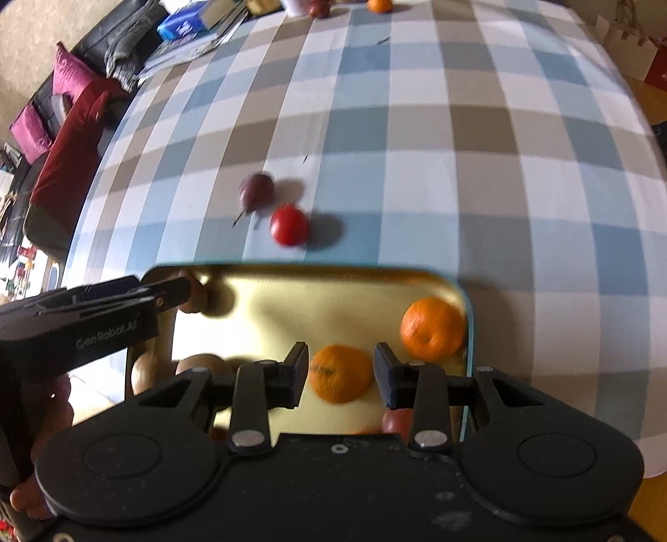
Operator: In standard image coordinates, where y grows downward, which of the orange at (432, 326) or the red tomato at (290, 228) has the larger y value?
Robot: the orange
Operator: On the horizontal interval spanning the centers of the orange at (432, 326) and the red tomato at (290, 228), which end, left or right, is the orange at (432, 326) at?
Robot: right
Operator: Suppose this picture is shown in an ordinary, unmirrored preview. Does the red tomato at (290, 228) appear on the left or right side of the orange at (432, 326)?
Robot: left
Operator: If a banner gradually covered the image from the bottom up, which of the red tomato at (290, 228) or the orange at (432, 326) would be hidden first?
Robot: the orange
